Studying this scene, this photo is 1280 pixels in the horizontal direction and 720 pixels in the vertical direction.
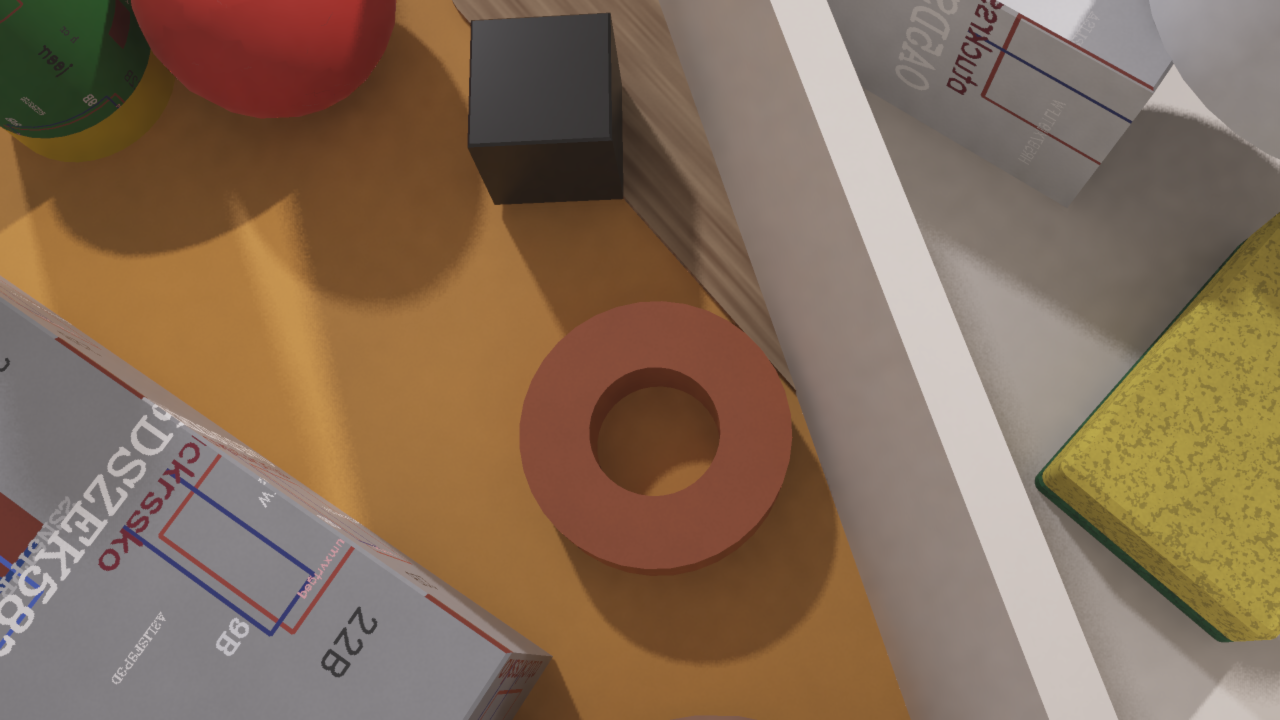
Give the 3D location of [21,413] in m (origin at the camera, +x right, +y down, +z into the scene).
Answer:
(-0.134, 0.012, 0.236)

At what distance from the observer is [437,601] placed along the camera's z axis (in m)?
0.22

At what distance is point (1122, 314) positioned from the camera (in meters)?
0.28

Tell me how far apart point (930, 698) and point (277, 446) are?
0.18 metres

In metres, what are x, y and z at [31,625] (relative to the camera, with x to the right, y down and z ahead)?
(-0.124, 0.054, 0.224)

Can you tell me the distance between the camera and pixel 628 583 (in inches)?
10.84

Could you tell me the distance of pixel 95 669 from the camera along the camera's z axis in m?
0.22

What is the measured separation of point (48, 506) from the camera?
23.0 cm

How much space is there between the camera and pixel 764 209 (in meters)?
0.25

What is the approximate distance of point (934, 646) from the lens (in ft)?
0.69

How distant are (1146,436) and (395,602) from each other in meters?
0.17

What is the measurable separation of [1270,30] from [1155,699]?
15.0 centimetres

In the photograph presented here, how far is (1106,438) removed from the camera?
250mm

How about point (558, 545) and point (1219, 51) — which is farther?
point (558, 545)

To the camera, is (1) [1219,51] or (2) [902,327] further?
(1) [1219,51]

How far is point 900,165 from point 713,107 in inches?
2.27

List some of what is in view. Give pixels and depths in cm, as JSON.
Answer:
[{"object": "cube", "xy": [546, 108], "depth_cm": 27.1}]

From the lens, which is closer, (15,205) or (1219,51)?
(1219,51)
